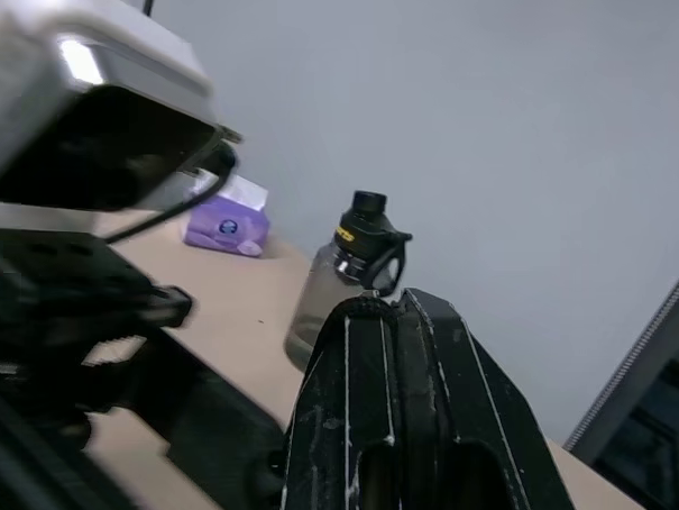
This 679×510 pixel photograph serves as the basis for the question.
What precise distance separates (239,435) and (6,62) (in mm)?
107

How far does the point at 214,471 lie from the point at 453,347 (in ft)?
0.319

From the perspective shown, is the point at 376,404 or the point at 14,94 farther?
the point at 14,94

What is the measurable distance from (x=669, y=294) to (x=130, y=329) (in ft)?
2.220

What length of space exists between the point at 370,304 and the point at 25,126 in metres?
0.078

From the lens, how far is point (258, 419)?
5.15 inches

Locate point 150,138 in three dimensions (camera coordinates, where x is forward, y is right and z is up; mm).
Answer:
(105, -44, 27)

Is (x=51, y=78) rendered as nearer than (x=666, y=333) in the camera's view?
Yes

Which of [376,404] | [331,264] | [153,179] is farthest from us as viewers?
[331,264]

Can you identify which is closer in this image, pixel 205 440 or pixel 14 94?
pixel 14 94

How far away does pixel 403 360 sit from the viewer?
7.0 centimetres

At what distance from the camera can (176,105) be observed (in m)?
0.102

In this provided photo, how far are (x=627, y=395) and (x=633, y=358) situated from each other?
0.174 ft

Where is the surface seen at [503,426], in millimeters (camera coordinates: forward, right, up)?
(60, 22, -23)

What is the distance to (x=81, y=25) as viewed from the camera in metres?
0.088

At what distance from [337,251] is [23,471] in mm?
379

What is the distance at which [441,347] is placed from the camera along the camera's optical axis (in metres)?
0.069

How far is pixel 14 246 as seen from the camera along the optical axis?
11.2 cm

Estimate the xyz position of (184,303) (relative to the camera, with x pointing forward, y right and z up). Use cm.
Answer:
(15.0, -5.2, -1.7)

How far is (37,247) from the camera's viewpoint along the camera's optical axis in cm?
11.8

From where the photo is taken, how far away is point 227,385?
14.0 cm

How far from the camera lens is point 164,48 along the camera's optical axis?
10.6 centimetres

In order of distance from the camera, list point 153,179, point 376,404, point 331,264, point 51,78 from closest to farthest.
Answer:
1. point 376,404
2. point 51,78
3. point 153,179
4. point 331,264
